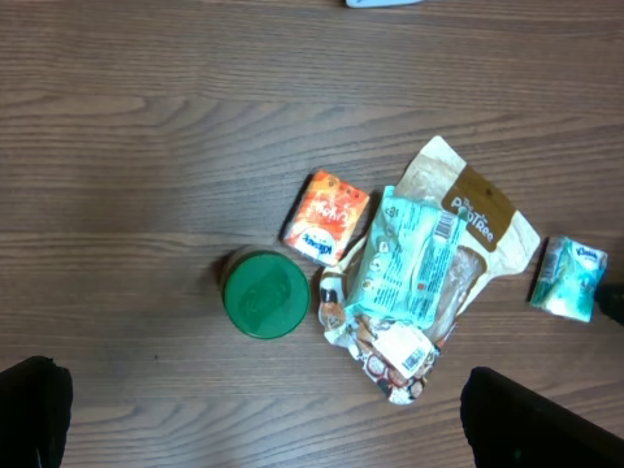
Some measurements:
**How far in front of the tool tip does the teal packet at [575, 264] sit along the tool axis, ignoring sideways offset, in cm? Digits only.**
28.7

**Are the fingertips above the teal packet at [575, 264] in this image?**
no

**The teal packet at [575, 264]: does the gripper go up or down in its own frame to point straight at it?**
down

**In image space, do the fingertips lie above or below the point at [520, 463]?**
above

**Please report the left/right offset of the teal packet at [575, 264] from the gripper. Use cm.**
right 30.7

